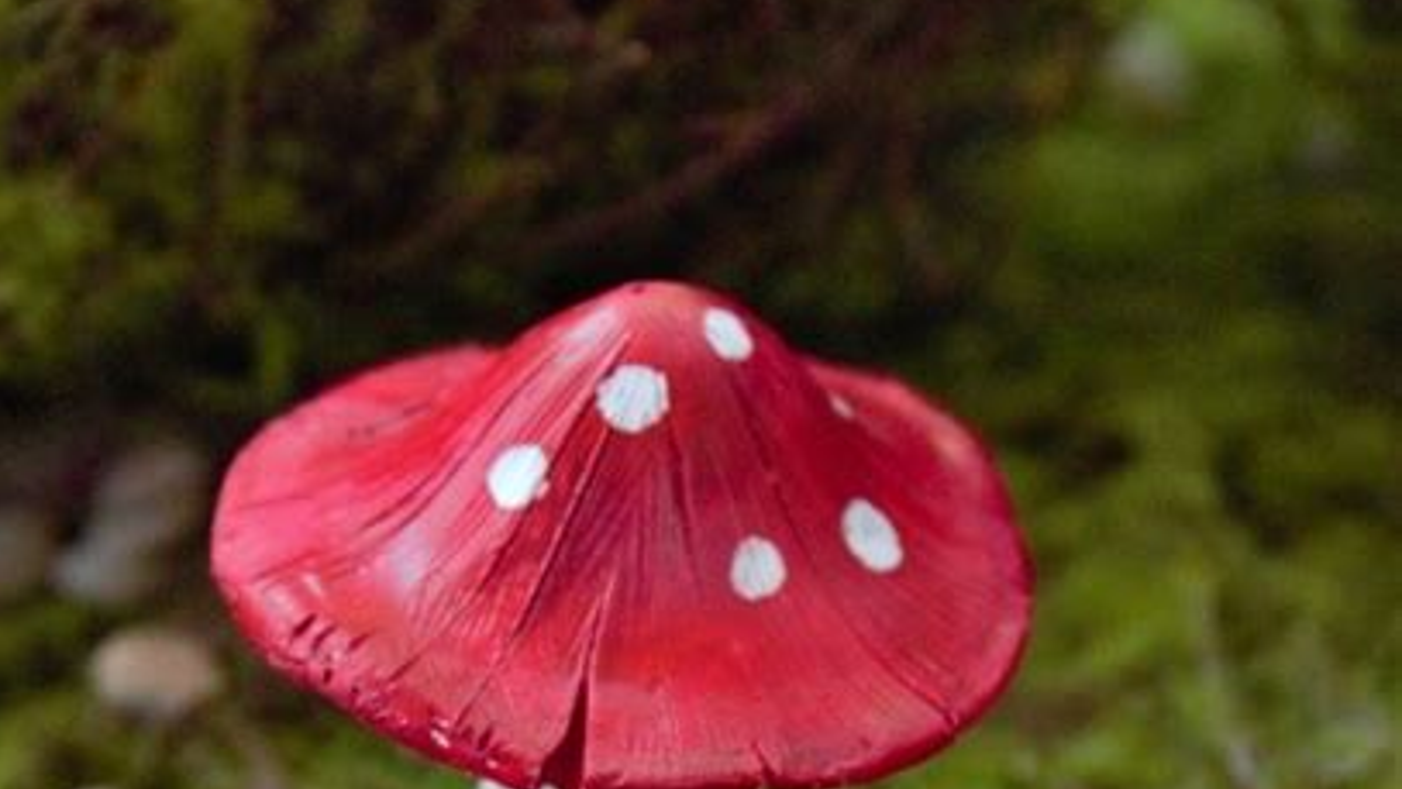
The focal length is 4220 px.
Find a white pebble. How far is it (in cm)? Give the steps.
Location: (156, 673)
Edges: (91, 666), (222, 680)
Apparent size = √((222 − 91)² + (680 − 666)²) = 132 px
Real size ≈ 1.7 cm
Distance = focal length × real size ÷ apparent size = 4220 × 1.7 ÷ 132 = 54.3 cm
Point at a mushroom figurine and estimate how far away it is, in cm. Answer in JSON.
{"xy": [635, 670], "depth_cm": 42.5}
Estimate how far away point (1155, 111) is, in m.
0.701
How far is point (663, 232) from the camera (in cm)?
55.7
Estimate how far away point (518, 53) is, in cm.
52.0
